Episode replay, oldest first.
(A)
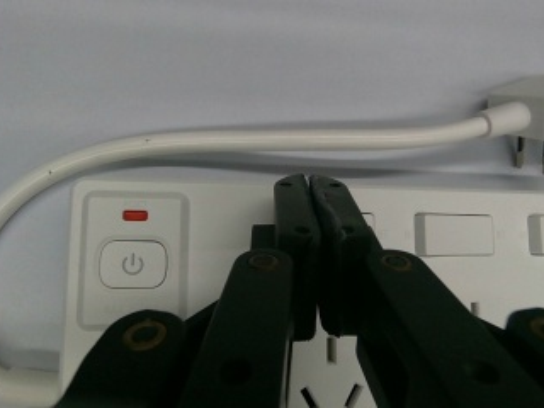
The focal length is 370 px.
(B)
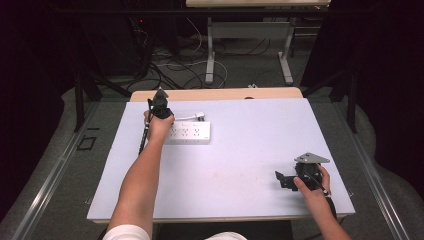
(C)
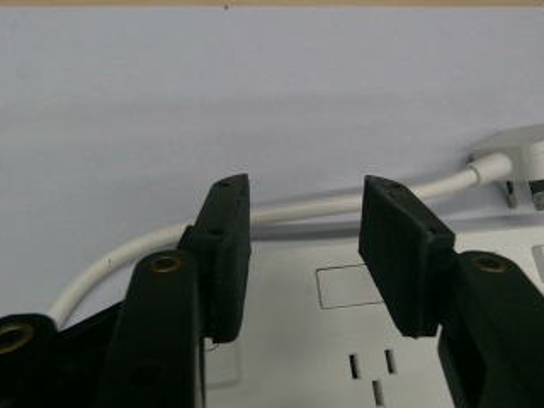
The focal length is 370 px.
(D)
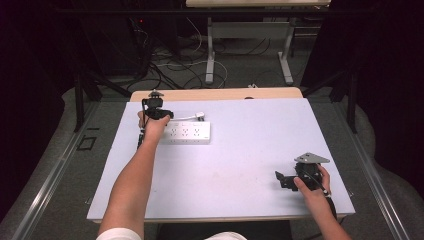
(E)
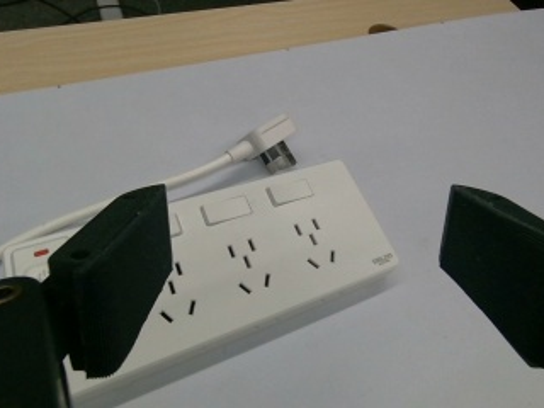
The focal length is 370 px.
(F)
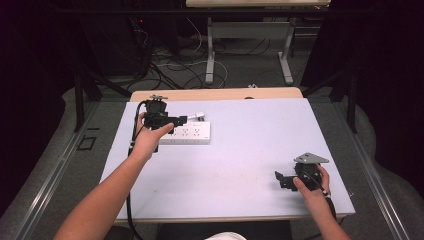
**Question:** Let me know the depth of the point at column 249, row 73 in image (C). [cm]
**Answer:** ~18.2 cm

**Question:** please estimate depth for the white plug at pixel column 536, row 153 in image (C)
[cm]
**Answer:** ~14.6 cm

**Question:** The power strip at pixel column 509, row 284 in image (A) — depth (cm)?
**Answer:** ~12.3 cm

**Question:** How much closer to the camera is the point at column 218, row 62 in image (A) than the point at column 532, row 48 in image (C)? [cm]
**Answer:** 6.9 cm

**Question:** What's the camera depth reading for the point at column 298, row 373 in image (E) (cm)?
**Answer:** ~21.2 cm

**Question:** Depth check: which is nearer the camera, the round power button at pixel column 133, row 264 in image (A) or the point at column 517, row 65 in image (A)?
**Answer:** the round power button at pixel column 133, row 264 in image (A)

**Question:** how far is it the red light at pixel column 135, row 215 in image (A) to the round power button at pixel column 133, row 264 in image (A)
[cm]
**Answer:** ~1.4 cm

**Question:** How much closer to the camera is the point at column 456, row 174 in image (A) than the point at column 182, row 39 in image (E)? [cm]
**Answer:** 20.8 cm

